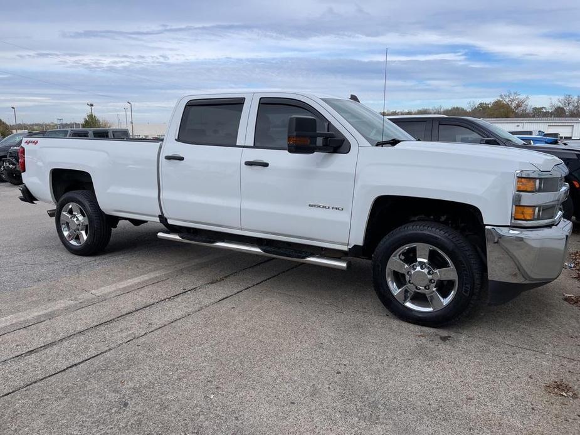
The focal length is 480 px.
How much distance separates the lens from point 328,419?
290 cm

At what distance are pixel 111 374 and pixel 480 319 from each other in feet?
10.4

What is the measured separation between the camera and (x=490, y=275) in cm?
385

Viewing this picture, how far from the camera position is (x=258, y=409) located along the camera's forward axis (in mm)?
2994

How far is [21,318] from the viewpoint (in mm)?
4367

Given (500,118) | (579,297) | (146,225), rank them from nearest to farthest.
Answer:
(579,297) < (146,225) < (500,118)

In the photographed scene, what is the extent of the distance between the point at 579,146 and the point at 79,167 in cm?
917

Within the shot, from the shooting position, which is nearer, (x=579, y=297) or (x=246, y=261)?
(x=579, y=297)

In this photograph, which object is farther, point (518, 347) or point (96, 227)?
point (96, 227)

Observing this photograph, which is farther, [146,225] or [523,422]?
[146,225]

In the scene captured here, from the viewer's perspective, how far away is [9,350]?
3762mm

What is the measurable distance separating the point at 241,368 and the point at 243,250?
1670mm

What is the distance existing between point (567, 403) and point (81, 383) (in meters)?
3.18

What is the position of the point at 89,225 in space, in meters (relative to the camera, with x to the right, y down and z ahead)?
(-2.59, 0.10, 6.24)

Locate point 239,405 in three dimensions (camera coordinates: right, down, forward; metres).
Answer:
(-0.32, 1.18, 3.04)

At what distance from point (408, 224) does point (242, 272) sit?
2.30 meters

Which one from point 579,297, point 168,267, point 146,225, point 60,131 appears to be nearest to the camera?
point 579,297

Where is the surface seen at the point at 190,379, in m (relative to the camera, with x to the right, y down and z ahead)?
(-0.69, 1.12, 3.34)

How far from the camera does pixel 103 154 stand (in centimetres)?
595

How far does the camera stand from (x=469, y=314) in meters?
4.15

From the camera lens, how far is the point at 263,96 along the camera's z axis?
495 centimetres

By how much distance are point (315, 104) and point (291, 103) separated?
277 millimetres

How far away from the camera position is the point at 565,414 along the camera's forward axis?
2.94 meters
